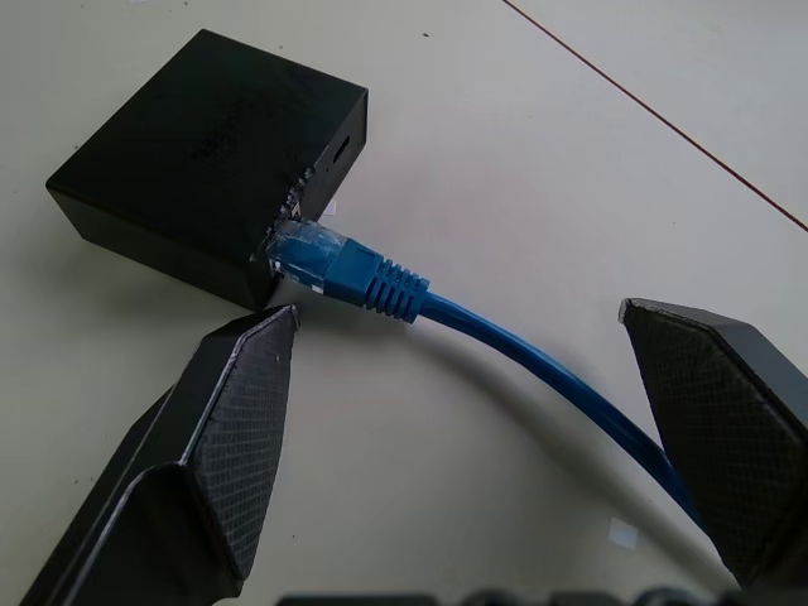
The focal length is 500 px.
> I want to know how far the small black box located at x=240, y=138 is from the camera.
A) 24 millimetres
B) 104 millimetres
C) 50 millimetres
D) 12 millimetres
B
> Width of the small black box located at x=240, y=138 please.
A) 24 millimetres
B) 92 millimetres
C) 47 millimetres
C
